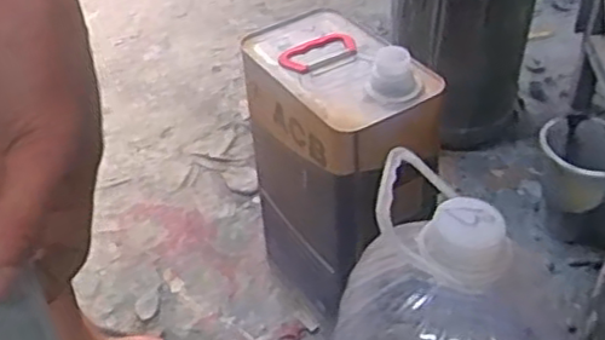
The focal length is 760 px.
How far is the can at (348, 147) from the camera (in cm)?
75.4
